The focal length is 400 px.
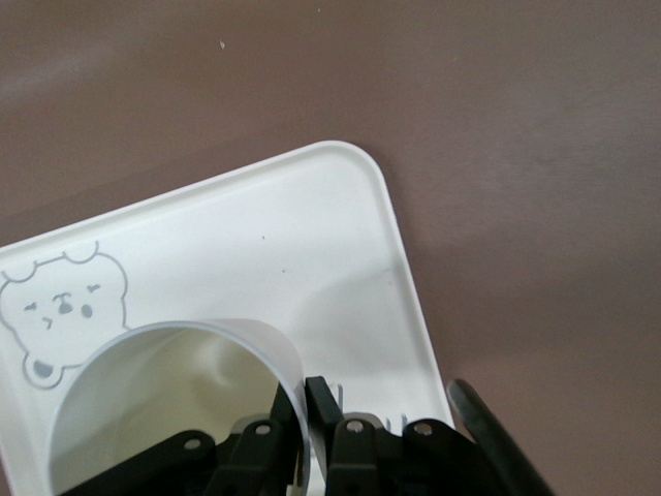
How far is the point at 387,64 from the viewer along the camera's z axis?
242mm

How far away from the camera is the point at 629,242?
231mm

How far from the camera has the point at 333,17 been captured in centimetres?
24.4

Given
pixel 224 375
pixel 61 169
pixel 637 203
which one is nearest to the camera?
pixel 224 375

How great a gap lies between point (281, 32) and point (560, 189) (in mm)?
195

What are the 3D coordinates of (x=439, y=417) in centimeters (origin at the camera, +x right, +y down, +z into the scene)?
(6.6, 10.5, 24.8)

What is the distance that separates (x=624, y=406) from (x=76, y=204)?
0.38 m

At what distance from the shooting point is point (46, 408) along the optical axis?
285 mm

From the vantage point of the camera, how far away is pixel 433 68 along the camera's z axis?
0.782ft

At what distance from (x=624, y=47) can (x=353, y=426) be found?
25.5cm

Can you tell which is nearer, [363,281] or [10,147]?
[363,281]

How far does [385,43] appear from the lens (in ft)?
0.79

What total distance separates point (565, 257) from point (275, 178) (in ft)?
0.60

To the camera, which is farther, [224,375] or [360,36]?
[360,36]

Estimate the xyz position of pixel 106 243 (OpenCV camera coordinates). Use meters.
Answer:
(-0.154, -0.004, 0.270)

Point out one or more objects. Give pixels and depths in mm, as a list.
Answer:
- cup [165,404]: 176 mm
- tray [258,239]: 256 mm

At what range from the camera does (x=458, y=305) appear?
9.69 inches

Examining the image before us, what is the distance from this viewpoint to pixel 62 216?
0.28m
